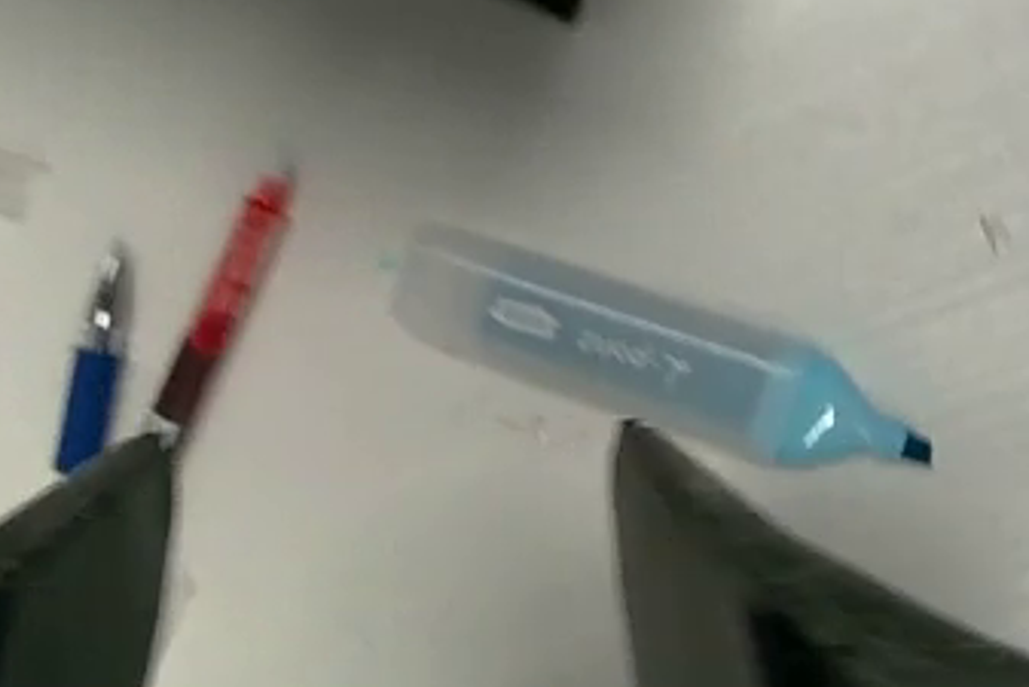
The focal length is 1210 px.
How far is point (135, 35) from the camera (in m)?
0.26
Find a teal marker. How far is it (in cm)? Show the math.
Pixel: (728, 383)
Opposite edges: (401, 273), (928, 449)
Size in pixels = √((928 - 401)² + (449 - 273)²) = 556 px
Physical size ≈ 10.7 cm
Distance from the camera = focal length · physical size / size in pixels = 1210 · 10.7 / 556 = 23.3 cm
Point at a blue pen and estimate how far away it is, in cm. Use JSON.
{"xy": [105, 337], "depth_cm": 27.1}
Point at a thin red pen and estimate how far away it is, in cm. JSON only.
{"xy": [267, 209], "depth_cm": 25.3}
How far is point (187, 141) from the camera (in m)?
0.26
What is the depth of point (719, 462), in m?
0.23
